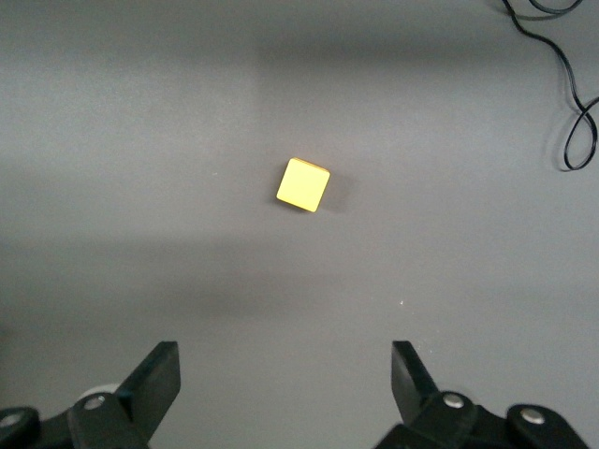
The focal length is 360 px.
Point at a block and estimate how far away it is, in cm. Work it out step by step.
Pixel: (304, 181)
Edges: (295, 205), (311, 163)
Span in pixels = √((311 - 295)² + (205 - 163)²) = 45 px
Real span ≈ 5.3 cm
Depth = focal length · real span / span in pixels = 360 · 5.3 / 45 = 42.4 cm
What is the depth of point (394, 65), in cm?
44.4
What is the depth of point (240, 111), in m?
0.462
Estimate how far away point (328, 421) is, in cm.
54.9
